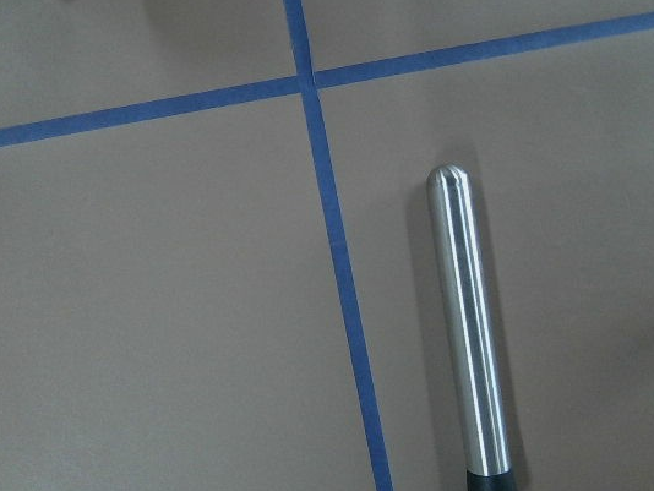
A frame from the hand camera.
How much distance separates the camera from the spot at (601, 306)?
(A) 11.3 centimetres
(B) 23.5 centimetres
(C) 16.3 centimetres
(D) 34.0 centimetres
D

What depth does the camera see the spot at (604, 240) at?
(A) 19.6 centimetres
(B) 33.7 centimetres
B

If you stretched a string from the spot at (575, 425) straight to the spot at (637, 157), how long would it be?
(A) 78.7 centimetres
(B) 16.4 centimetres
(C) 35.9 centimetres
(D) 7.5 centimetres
B

